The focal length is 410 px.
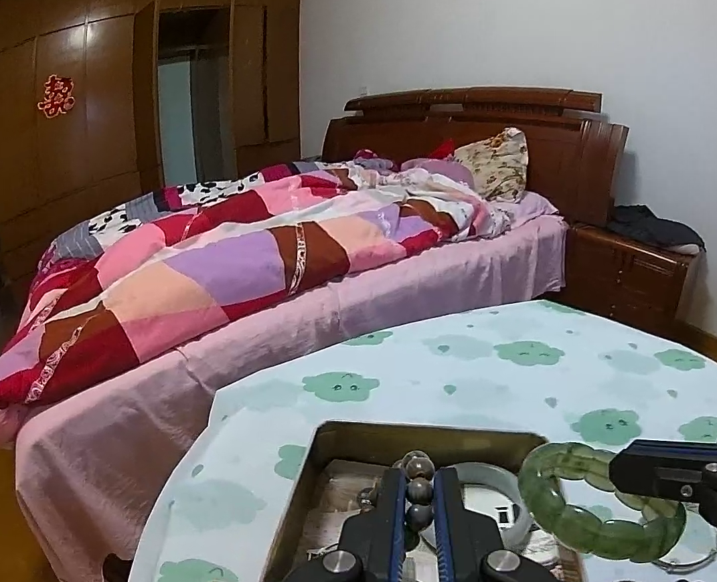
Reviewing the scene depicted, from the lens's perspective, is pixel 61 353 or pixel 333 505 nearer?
pixel 333 505

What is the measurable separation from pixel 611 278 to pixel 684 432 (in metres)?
1.372

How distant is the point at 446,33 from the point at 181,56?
2.492 m

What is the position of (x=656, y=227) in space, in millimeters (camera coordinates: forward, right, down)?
(1377, 1202, -331)

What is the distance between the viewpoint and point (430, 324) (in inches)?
17.69

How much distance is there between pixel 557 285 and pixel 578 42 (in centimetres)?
126.4

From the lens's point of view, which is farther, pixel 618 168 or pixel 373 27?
pixel 373 27

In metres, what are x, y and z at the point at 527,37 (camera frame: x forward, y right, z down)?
(1.753, 0.801, -1.400)

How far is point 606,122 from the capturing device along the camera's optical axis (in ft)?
4.813

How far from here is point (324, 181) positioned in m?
1.474

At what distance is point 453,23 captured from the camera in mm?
2068

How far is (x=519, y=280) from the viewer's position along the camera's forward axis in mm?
1372

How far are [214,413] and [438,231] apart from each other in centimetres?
104.0

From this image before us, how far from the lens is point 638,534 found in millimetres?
97

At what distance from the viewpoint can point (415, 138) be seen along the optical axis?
2251 millimetres

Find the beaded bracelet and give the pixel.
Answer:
[419, 489]

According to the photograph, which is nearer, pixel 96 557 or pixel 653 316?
pixel 96 557

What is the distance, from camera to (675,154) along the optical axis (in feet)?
4.454
